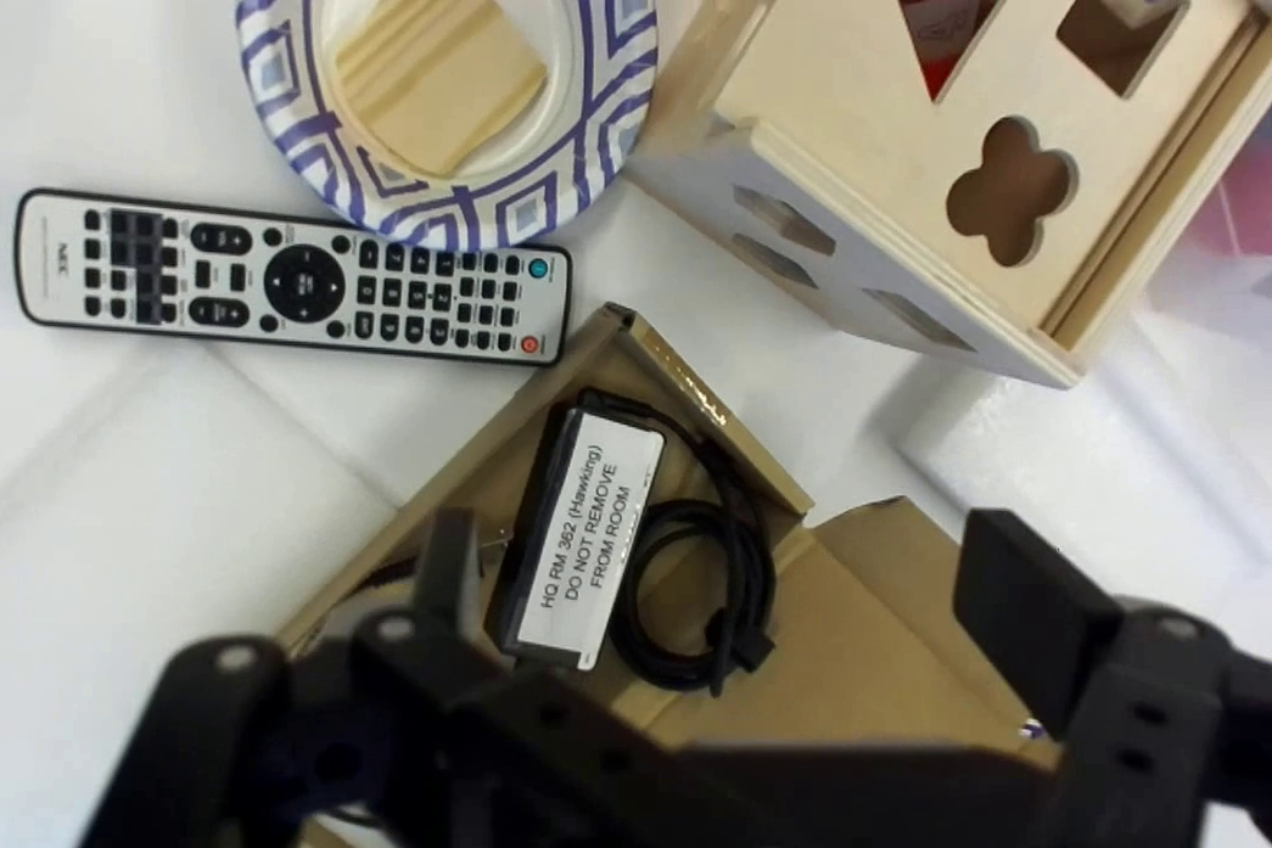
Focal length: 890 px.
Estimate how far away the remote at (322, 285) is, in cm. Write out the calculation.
True size ≈ 21.6 cm
Opposite edges: (14, 253), (569, 312)
Size in pixels = √((569 - 14)² + (312 - 253)²) = 558 px
Distance = focal length × true size / size in pixels = 890 × 21.6 / 558 = 34.5 cm
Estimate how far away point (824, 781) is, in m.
0.09
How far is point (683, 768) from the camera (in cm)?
8.4
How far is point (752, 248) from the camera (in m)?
0.38
